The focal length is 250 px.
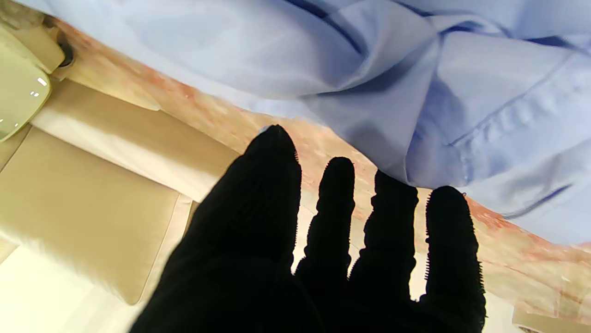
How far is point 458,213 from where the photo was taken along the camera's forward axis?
0.355ft

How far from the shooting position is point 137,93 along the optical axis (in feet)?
1.78

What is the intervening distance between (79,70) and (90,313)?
0.52 meters

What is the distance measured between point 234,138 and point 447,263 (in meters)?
0.45

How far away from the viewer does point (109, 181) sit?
1.736 ft

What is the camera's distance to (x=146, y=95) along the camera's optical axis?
1.747 feet

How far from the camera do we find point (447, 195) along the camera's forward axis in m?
0.11

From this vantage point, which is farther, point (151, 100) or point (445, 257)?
point (151, 100)

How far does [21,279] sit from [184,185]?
1.087 feet

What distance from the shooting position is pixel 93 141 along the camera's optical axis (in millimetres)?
544

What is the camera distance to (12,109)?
1.734 feet

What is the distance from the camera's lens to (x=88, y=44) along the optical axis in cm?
44.4

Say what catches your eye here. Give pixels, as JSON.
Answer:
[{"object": "shirt", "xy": [415, 83]}]

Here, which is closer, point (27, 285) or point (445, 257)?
point (445, 257)

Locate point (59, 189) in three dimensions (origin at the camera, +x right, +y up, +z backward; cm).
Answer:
(-48.9, -3.8, -50.8)

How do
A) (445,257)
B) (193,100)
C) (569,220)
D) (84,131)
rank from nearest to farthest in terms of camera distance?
1. (445,257)
2. (569,220)
3. (193,100)
4. (84,131)

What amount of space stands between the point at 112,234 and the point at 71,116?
0.935 ft

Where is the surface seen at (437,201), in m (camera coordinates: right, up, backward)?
(0.063, -0.014, -0.114)
